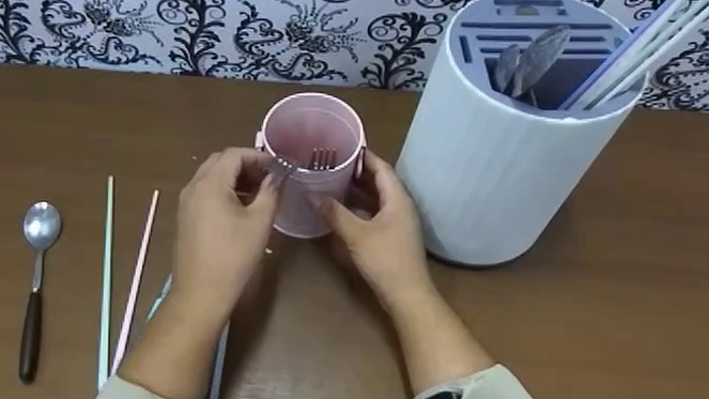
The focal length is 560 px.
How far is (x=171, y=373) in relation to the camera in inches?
14.40

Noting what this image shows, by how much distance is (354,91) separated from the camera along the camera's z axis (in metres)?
0.724

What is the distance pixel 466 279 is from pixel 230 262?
27.3 cm

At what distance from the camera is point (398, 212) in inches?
19.98

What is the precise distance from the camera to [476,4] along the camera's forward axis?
488 mm

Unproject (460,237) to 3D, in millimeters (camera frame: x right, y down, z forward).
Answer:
(96, 36, 541)

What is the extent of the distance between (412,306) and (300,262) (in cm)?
13.6

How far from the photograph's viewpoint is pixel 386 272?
0.485m

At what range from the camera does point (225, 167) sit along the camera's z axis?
0.426 metres

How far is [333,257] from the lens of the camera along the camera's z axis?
569 mm

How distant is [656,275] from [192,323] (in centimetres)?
46.2

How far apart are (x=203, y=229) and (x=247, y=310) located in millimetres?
156

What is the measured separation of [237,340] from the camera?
511 mm

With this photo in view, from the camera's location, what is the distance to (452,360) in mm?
459

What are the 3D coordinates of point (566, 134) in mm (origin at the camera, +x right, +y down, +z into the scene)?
(146, -44, 430)

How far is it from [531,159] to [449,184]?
7.8 centimetres

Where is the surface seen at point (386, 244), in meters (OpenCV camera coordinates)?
(0.026, 0.039, 0.491)
